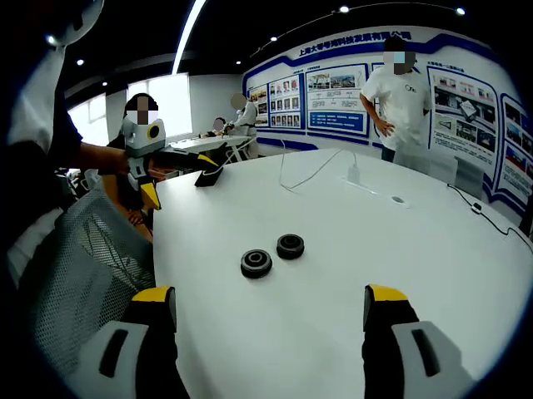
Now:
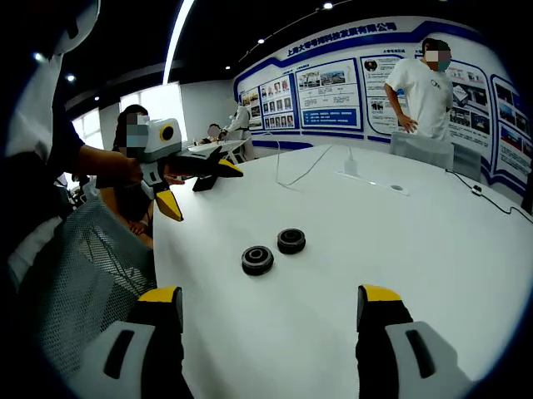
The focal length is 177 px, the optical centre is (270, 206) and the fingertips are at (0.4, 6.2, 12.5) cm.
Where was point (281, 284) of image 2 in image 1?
[279, 289]
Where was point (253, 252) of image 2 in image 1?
[253, 255]
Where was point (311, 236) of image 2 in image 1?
[310, 242]
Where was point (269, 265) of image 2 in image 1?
[267, 269]
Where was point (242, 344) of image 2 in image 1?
[237, 346]
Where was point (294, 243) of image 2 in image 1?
[293, 249]
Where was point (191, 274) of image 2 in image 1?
[189, 273]
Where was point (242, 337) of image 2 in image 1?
[237, 339]
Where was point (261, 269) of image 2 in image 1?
[259, 273]
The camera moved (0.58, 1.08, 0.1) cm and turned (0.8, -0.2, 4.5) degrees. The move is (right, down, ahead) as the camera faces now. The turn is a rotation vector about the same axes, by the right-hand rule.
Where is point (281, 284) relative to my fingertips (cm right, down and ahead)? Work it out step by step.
Match in image 1: (279, 289)
Lens distortion: small
Corrected for the turn = (279, 289) rotated by (-0.8, 0.2, -4.5) degrees = (286, 291)
Parallax in y = 291 - 284 = 7 px, too small to triangulate
Estimated depth: about 20.3 cm
Right of the camera: about 1.5 cm
Down from the camera: about 9.7 cm
Offset = (right, down, depth) - fingertips = (1.5, 9.7, 20.3) - (0.4, 6.2, 12.5) = (1.1, 3.5, 7.8) cm
Between the fingers? no
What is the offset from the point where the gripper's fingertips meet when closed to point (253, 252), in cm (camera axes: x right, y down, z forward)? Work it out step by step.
Match in image 1: (253, 255)
Lens distortion: small
Corrected for the turn = (253, 255) rotated by (-0.8, 0.2, -4.5) degrees = (258, 259)
Parallax in y = 259 - 252 = 7 px, too small to triangulate
Estimated depth: about 23.4 cm
Right of the camera: about -2.2 cm
Down from the camera: about 6.3 cm
Offset = (right, down, depth) - fingertips = (-2.2, 6.3, 23.4) - (0.4, 6.2, 12.5) = (-2.6, 0.1, 10.9) cm
Between the fingers? no
